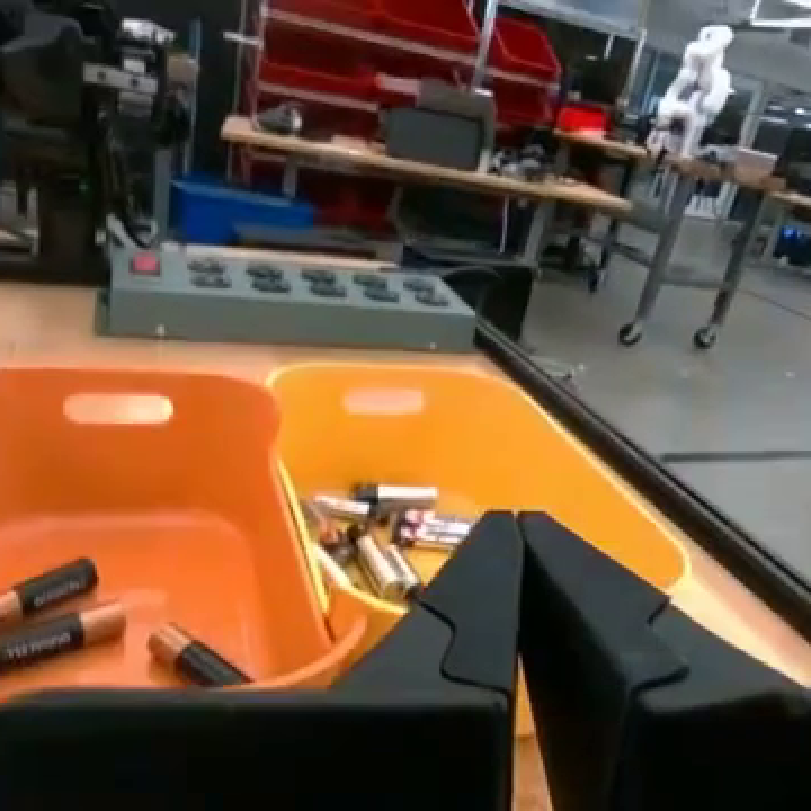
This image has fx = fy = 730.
is the grey power strip at (x=181, y=296) down or up from the orange bin at (x=61, y=462) in the frame
A: up
B: down
A: up
The grey power strip at (x=181, y=296) is fixed in place. Closer to the camera or farther from it: which way does the orange bin at (x=61, y=462) have to go to reach it?
A: farther
B: closer
A: farther
Move the grey power strip at (x=181, y=296), not the camera: which way, horizontally, gets it centred in the image?
A: right
B: left
A: right
which way should the orange bin at (x=61, y=462) move sideways to be horizontally centered in the image? choose one please.
A: left
B: right
B: right
